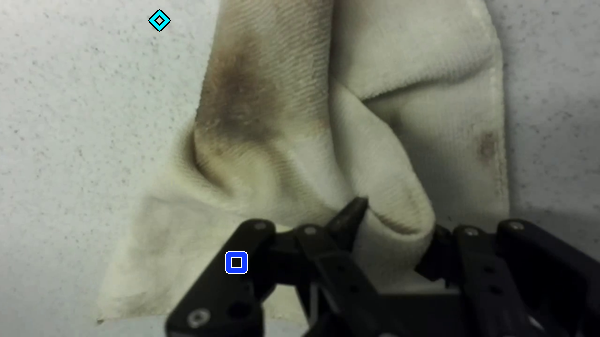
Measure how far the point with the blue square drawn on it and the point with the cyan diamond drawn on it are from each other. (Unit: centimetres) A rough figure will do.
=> 14
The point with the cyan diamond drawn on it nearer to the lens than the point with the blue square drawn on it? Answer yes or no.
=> no
